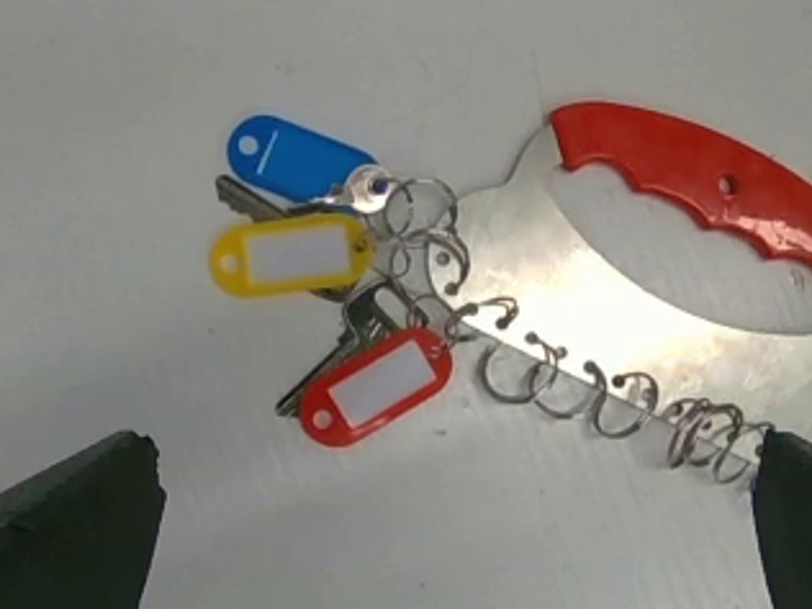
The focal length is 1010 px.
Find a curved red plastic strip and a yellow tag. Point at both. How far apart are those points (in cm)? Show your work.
Curved red plastic strip: pixel (733, 188), depth: about 31.7 cm
Yellow tag: pixel (312, 250), depth: about 30.5 cm
Offset across the image: about 13.2 cm
Depth offset = 31.7 - 30.5 = 1.2 cm
Straight-line distance = sqrt(offset across the image^2 + depth offset^2) = sqrt(13.2^2 + 1.2^2) = 13.3 cm
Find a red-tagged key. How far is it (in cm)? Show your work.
Position in the image: (368, 391)
Opposite edges: (304, 430), (445, 345)
Apparent size = sqrt((445 - 304)^2 + (430 - 345)^2) = 165 px
True size: about 4.9 cm
Distance = focal length * true size / apparent size = 1010 * 4.9 / 165 = 30.0 cm
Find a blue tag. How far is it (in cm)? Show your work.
Position in the image: (278, 155)
Opposite edges: (229, 137), (342, 181)
Apparent size = sqrt((342 - 229)^2 + (181 - 137)^2) = 121 px
True size: about 3.7 cm
Distance = focal length * true size / apparent size = 1010 * 3.7 / 121 = 30.9 cm
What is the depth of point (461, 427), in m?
0.306
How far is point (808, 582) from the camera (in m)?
0.124
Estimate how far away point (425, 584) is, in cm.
30.2
